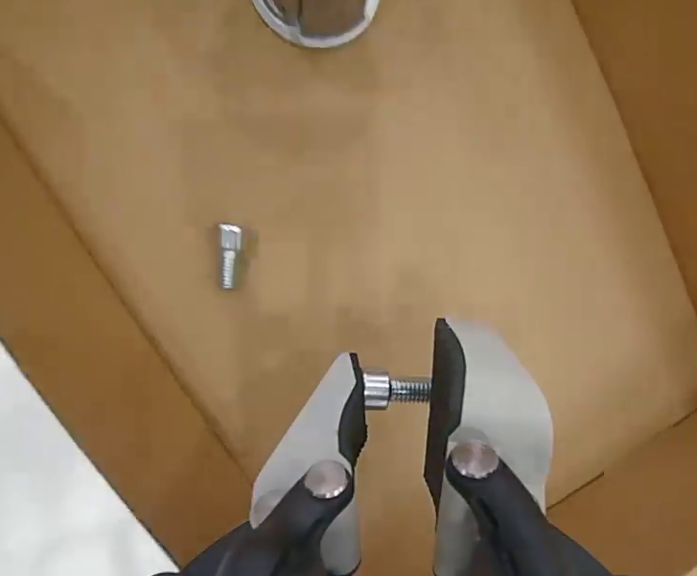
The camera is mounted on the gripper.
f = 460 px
Q1. Could you tell me how far apart the loose bolt at <232, 256> and the surface at <108, 518> really are, in cm? Round it. Don't use digits.
A1. eleven centimetres

Q2. Could you tell me how far apart the surface at <208, 398> and the small bolt at <394, 388> really are, in cm? Round it. Don't use digits.
A2. nine centimetres

Q3. Could you tell me how far apart the surface at <436, 150> and the surface at <476, 347> really are, in cm? Round it. Don't use digits.
A3. ten centimetres

Q4. Could you tell me how far apart the surface at <556, 232> and the surface at <182, 316> really are, in cm? Round it. Don't use digits.
A4. fifteen centimetres

Q5. Along the viewing direction, how far away is the surface at <108, 518>, in cm? Round it. Don't use digits.
A5. eighteen centimetres

Q6. In terms of distance to the camera, which is greater: the loose bolt at <232, 256> or the small bolt at <394, 388>?
A6. the loose bolt

Q7. What's the range from the camera to the surface at <182, 316>, in cm? Round it. Don't use digits.
A7. seventeen centimetres

